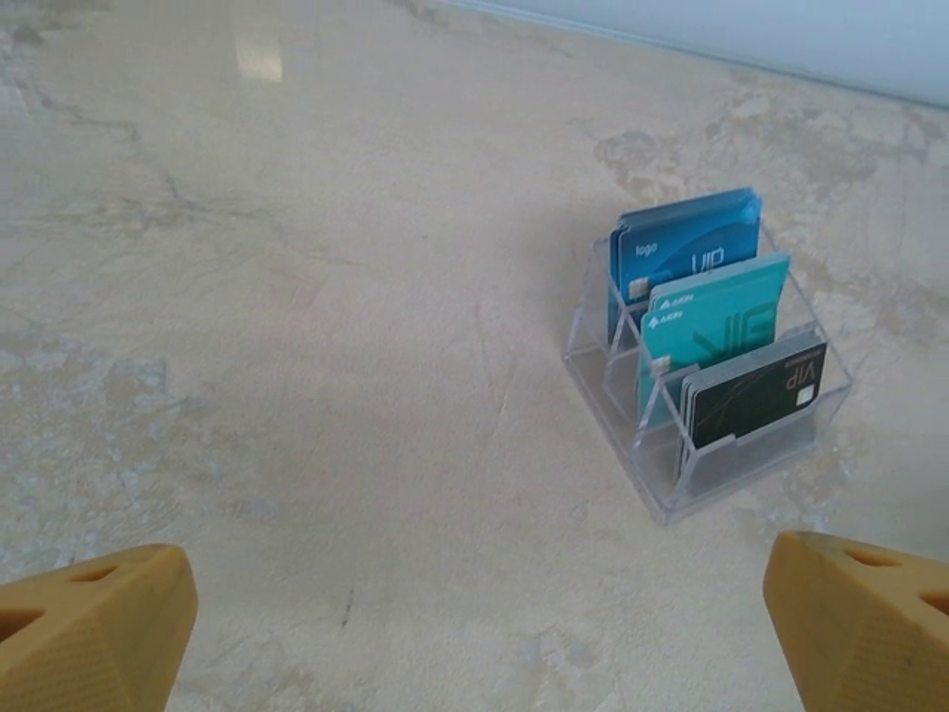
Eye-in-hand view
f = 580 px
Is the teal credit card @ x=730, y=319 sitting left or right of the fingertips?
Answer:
right
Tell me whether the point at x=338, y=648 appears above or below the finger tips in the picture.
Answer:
below
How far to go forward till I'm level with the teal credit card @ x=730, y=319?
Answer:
0.18 meters
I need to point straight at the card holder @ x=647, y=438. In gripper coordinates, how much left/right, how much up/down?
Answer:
right 0.08 meters, then down 0.09 meters
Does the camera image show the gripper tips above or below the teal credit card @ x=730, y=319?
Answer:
below
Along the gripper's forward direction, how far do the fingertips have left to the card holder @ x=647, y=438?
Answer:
0.16 meters
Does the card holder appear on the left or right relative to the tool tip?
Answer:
right
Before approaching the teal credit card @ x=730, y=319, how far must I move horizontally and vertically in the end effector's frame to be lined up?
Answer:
right 0.12 meters, then down 0.03 meters
